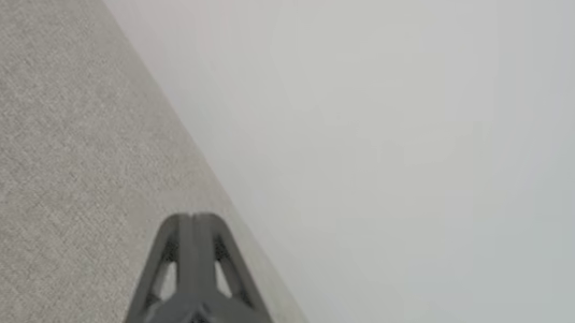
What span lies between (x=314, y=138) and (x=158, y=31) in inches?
8.73

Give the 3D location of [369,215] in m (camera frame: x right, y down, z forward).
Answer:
(0.101, 0.067, 0.703)

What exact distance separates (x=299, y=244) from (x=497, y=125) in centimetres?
28.0

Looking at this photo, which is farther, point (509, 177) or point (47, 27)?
point (509, 177)

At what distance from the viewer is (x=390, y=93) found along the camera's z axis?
614 millimetres

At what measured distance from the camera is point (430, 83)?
60.7 centimetres

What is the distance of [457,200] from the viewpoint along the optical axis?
27.14 inches

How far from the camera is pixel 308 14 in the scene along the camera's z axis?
0.567 m

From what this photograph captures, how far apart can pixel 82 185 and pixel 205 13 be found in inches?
14.00

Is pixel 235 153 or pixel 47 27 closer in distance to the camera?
pixel 47 27

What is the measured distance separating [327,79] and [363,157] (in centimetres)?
11.0

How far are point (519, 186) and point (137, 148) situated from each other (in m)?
0.507

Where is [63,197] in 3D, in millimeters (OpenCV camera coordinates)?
(-105, 17, 237)

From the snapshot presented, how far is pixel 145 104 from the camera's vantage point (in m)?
0.375

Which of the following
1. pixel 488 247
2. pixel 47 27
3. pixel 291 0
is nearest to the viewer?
pixel 47 27

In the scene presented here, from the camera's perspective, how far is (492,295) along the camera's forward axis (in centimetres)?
77.2

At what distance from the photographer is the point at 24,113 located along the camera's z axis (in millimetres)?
235

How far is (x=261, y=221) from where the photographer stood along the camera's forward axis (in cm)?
70.4

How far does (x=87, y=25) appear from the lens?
345 millimetres

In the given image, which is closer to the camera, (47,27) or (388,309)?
(47,27)

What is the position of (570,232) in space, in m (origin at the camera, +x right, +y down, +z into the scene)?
(0.342, 0.086, 0.712)

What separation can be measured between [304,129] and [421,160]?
142 mm

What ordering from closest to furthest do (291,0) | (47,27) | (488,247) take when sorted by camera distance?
1. (47,27)
2. (291,0)
3. (488,247)
